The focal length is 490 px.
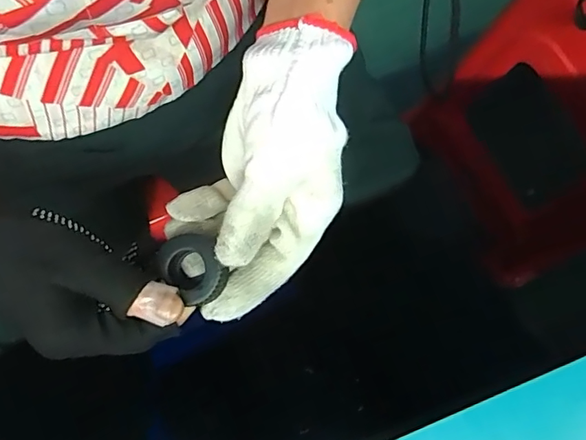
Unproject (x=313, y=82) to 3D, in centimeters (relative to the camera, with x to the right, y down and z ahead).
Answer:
(1.1, -7.0, 24.9)

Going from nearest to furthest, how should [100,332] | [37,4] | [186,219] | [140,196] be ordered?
[37,4], [100,332], [186,219], [140,196]

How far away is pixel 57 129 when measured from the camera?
30.1 centimetres

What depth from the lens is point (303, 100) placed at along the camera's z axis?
245mm

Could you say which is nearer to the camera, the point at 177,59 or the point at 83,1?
the point at 83,1

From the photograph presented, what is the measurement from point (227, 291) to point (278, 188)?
63 mm

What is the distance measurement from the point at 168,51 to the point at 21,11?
9.9 cm

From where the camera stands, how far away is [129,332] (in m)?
0.245

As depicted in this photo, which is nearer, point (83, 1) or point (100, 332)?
point (83, 1)

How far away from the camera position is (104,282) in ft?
0.765

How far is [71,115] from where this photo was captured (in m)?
0.295

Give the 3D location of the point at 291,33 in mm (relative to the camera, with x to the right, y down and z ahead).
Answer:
(-1, -99, 257)

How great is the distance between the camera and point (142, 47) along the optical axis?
0.278 metres

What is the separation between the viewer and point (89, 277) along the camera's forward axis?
23.1 cm

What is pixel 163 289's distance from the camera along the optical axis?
9.59 inches

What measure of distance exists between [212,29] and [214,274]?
0.511 feet

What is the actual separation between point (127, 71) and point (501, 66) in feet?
1.681

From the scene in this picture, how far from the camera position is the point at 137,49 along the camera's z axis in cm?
27.7

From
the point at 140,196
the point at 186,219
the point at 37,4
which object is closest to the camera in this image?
the point at 37,4

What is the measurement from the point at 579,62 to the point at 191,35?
0.420 m

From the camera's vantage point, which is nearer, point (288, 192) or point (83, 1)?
point (83, 1)

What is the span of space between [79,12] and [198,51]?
0.103 m

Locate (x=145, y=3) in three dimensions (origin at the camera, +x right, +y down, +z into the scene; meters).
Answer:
(-0.066, -0.098, 0.219)
